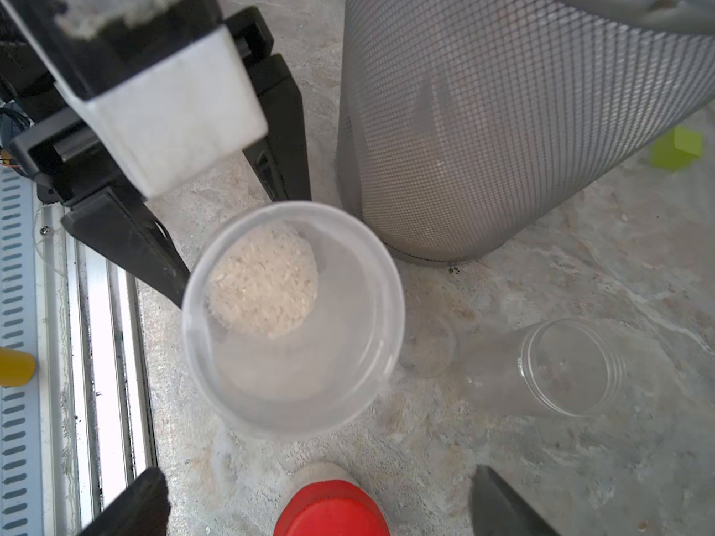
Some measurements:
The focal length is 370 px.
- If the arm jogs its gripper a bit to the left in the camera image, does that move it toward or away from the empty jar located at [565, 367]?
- Away from
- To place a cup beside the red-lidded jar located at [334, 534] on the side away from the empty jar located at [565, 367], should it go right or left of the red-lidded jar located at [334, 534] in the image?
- Left
